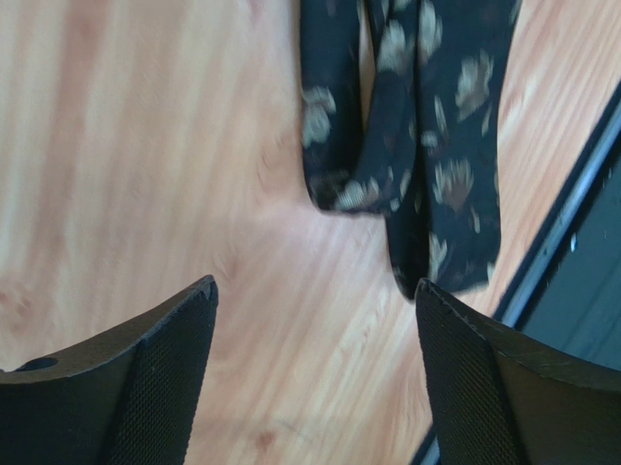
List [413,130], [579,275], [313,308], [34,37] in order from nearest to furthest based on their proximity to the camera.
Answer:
[34,37]
[413,130]
[313,308]
[579,275]

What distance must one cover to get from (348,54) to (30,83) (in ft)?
0.469

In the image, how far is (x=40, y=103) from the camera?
18.8 cm

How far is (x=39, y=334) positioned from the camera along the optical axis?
0.226m

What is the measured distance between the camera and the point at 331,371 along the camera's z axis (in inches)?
10.61

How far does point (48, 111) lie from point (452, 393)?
0.657 ft

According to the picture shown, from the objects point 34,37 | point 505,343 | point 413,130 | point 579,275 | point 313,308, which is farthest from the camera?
point 579,275

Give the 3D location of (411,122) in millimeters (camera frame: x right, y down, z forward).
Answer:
(52, -57, 216)

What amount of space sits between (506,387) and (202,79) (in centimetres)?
17.8

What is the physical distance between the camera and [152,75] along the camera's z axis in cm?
19.2

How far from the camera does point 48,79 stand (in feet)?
0.609

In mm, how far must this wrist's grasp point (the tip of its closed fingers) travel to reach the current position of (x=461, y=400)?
63

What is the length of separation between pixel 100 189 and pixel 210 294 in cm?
10.2

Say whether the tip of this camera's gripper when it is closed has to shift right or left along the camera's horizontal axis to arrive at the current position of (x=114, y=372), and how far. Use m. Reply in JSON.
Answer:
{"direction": "left", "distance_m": 0.037}

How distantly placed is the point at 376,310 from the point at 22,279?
0.194 metres

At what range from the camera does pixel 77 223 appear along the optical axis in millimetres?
210

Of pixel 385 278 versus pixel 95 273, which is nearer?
pixel 95 273

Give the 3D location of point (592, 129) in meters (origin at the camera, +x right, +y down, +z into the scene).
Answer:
(0.165, -0.060, 0.242)

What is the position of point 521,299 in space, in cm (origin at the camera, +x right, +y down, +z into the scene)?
(14.1, 4.5, 27.7)

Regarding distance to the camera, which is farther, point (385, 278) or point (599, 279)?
point (599, 279)

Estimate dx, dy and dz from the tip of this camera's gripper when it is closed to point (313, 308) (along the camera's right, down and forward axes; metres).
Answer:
(0.000, 0.025, 0.101)

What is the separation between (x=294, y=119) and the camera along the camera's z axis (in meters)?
0.210

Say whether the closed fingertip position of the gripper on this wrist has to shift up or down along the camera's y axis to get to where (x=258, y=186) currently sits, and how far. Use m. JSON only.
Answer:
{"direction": "up", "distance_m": 0.044}

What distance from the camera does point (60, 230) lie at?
8.24 inches

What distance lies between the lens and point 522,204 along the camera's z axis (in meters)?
0.251

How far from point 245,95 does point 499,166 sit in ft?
0.483

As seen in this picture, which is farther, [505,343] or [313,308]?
[313,308]
